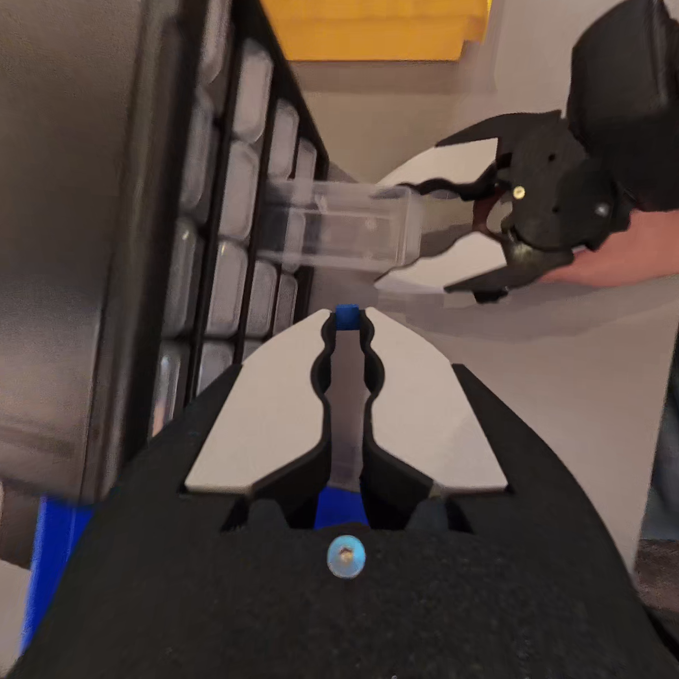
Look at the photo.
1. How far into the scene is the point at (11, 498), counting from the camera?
42 cm
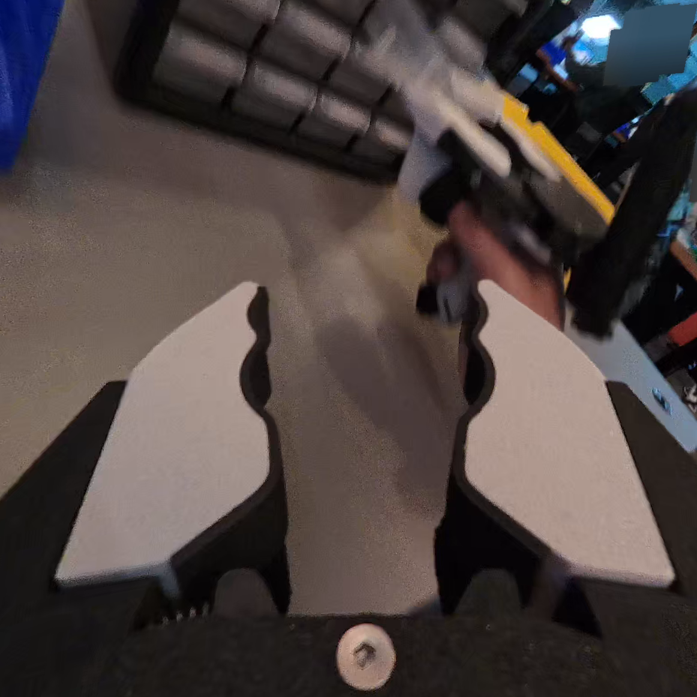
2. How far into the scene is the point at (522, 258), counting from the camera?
26 cm
